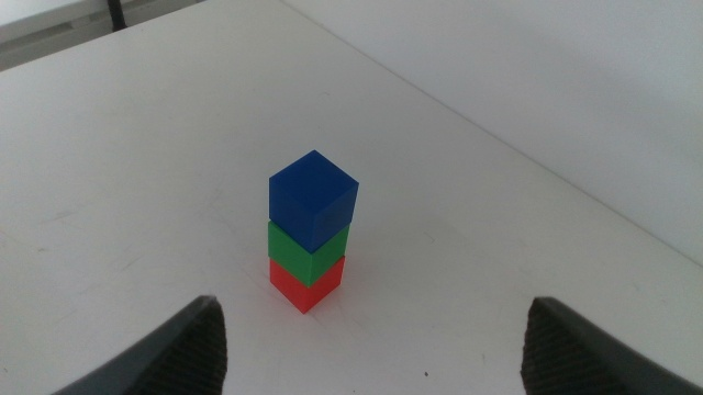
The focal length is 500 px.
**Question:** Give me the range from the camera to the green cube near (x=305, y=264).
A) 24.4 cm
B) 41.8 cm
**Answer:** B

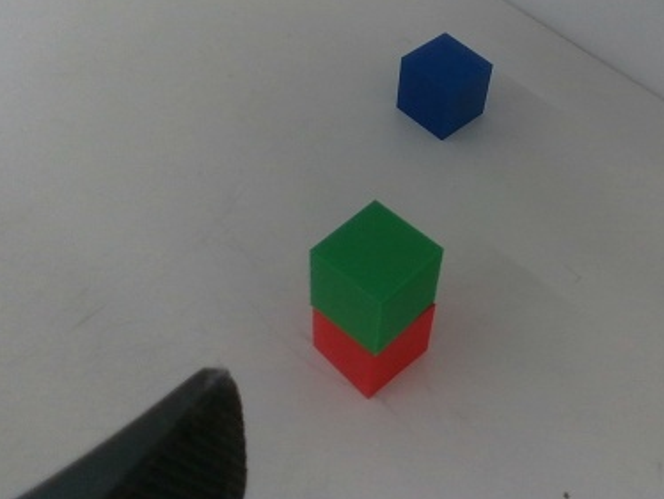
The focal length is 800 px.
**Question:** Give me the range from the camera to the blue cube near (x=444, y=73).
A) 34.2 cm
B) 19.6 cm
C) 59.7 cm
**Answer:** C

